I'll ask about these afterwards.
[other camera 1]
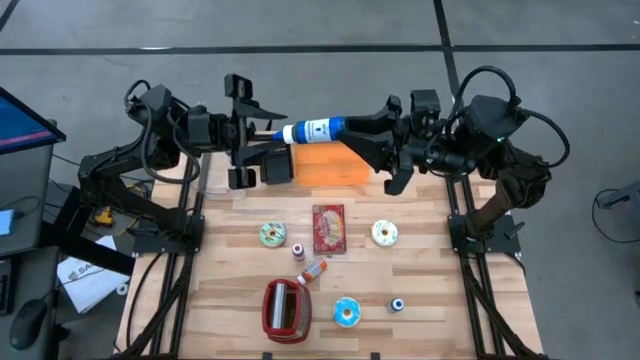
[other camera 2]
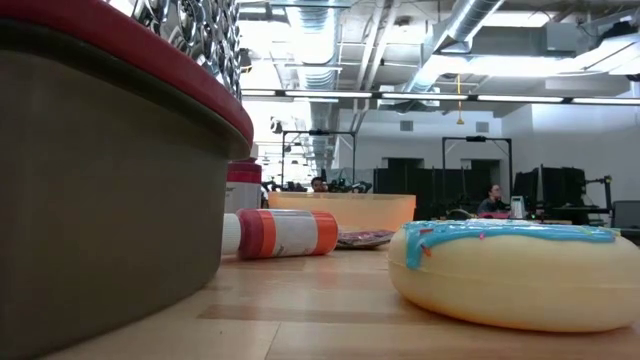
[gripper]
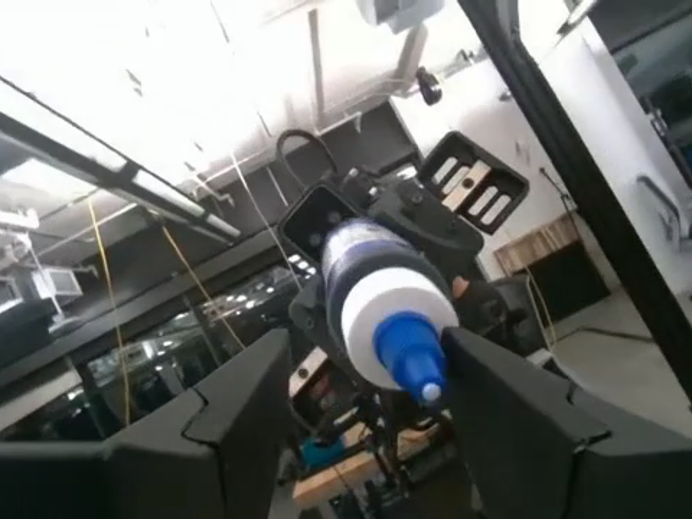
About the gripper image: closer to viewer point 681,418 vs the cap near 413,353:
the cap near 413,353
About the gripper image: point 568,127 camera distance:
0.60 m
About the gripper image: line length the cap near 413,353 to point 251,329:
4.87 m
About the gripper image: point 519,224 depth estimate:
5.04 m
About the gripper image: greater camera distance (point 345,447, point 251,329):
point 251,329
